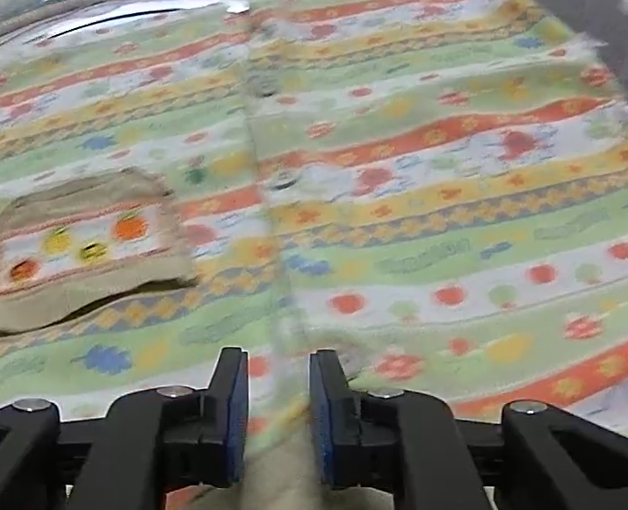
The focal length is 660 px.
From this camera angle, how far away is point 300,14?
1.177ft

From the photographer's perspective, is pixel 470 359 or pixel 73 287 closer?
pixel 470 359

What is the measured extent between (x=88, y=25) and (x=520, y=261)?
298 millimetres

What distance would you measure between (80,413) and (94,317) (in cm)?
4.1

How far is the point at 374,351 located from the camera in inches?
7.54

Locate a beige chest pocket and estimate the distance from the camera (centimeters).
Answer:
[85, 251], 23.7 centimeters

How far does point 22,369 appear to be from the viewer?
0.19 meters

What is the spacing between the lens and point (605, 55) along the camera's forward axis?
12.71 inches

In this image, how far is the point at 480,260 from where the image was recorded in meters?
0.22

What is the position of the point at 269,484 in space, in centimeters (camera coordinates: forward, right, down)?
(16.3, -1.1, 6.0)

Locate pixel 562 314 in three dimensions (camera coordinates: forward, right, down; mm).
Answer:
(201, 80, 20)

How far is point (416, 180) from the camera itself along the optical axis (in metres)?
0.25

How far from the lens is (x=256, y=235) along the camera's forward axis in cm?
23.5

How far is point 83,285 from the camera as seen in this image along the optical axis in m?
0.22

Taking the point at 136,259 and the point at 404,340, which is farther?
the point at 136,259

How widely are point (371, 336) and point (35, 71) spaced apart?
255mm

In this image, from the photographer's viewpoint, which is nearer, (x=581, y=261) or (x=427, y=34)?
(x=581, y=261)

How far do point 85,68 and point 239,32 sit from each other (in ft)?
0.29
